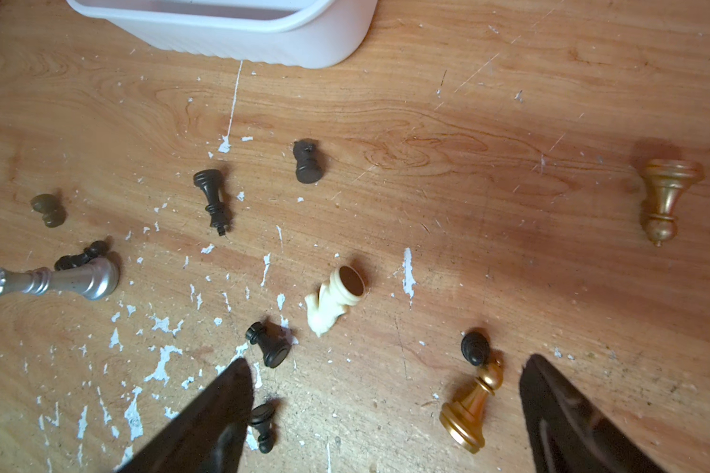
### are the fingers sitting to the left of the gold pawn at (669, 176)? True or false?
true

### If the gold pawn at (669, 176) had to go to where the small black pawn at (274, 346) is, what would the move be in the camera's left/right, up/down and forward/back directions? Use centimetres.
21.4 centimeters left; 9.8 centimeters down; 4.2 centimeters forward

